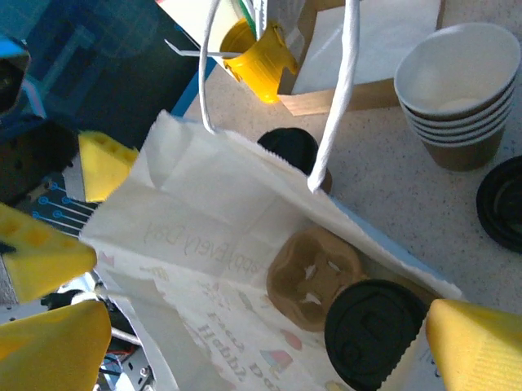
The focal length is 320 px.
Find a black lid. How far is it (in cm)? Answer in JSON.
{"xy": [371, 334], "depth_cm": 24.4}
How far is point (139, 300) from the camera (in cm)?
23.7
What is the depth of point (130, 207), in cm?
23.1
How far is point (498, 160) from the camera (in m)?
0.339
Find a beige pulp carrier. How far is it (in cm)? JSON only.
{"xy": [314, 278], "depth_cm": 38.1}
